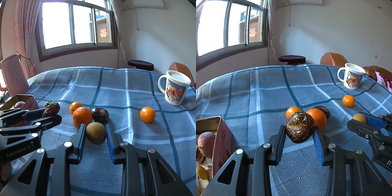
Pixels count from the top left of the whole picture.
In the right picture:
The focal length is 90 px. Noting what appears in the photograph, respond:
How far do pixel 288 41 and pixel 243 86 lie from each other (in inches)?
94.16

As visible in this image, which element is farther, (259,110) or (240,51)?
(240,51)

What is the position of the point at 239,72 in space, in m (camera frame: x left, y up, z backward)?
(0.219, 0.104, -0.312)

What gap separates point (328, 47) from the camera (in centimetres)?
205.1

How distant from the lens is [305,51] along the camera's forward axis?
225.1cm

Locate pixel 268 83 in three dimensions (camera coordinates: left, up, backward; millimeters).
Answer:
(89, 50, -314)

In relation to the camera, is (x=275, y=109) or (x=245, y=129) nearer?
(x=245, y=129)

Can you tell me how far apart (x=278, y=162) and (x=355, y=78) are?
1.268 feet

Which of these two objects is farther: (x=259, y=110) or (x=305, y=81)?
(x=305, y=81)

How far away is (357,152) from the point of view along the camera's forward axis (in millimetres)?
56

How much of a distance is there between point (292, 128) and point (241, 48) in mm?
1702

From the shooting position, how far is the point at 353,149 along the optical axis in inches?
5.13

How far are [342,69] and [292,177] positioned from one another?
1.346 ft

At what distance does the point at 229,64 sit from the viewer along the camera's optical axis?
41.23 inches

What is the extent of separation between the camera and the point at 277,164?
65 mm

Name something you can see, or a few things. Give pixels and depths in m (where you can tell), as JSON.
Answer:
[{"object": "reddish-purple passion fruit", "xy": [206, 144]}, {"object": "open pink rectangular tin", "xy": [222, 135], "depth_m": 0.115}, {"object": "small yellow fruit", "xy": [201, 172]}, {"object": "yellowish fruit", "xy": [359, 118], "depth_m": 0.110}, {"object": "dark wrinkled passion fruit", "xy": [300, 128], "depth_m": 0.100}, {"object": "blue plaid counter", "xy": [267, 93], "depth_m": 0.278}]

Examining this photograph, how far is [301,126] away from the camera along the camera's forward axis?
100mm

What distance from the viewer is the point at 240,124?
18.1 centimetres
